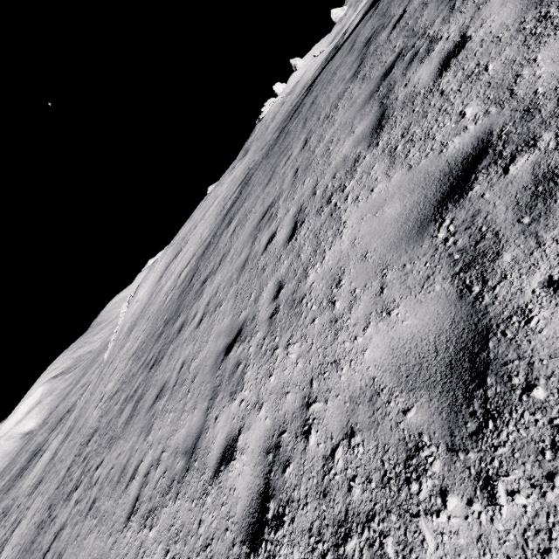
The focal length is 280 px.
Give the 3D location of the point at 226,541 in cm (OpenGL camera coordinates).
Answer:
(-52, -256, -274)

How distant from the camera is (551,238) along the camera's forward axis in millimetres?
1716

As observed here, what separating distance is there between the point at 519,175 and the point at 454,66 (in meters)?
2.40

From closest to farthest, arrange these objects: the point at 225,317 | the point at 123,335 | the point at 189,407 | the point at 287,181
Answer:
the point at 189,407
the point at 225,317
the point at 287,181
the point at 123,335

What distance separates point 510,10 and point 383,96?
6.38 ft

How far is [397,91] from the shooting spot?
4512 mm

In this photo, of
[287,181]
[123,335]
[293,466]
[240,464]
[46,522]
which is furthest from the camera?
[123,335]

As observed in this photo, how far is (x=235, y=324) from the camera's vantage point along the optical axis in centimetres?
546

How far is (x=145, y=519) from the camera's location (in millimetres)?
4473

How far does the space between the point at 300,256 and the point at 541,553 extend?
12.2 feet

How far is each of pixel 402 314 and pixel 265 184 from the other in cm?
870

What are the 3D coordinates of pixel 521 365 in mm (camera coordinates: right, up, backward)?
(1332, -473, -1536)

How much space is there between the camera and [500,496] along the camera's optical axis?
4.46ft

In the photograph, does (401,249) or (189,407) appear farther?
(189,407)

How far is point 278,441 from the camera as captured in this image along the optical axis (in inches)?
111

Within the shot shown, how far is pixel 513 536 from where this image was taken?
1.27 meters

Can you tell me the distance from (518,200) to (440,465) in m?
1.86

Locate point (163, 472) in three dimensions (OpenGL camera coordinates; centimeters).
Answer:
(-199, -331, -480)

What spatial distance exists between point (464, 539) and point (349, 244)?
2.71m

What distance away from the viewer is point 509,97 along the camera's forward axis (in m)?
2.53

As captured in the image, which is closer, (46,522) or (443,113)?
(443,113)

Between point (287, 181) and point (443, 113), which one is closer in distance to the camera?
point (443, 113)

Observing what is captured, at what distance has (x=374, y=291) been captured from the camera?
9.00 ft
